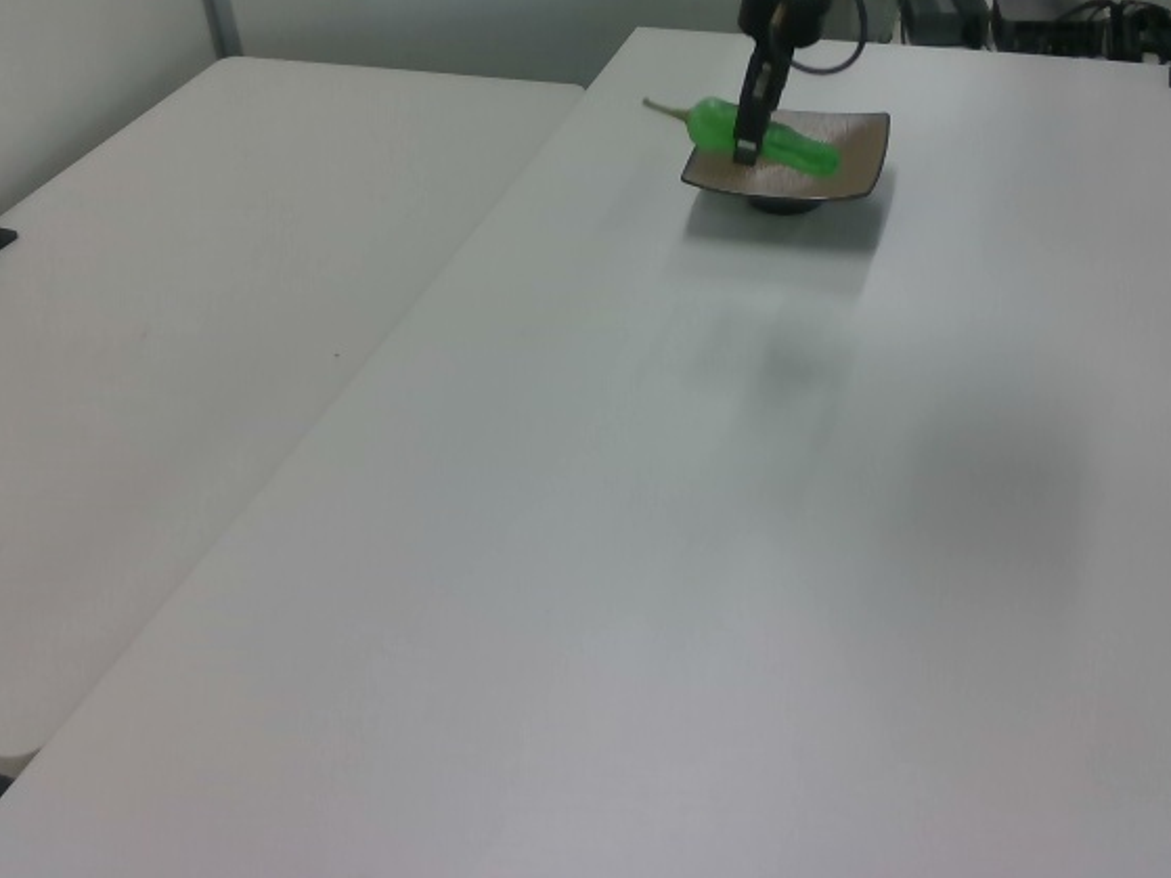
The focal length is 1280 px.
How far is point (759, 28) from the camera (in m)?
1.086
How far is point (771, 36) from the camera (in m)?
1.084
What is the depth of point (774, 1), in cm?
106.5
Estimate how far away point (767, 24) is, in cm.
107.9
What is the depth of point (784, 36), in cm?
108.2
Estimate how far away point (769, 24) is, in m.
1.079
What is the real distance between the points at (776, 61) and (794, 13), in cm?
4.6
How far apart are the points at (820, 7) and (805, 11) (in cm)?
1.5
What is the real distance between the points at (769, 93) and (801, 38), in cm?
5.2
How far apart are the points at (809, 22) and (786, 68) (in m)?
0.053
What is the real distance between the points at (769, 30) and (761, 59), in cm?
2.8
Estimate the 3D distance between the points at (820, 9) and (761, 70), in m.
0.069
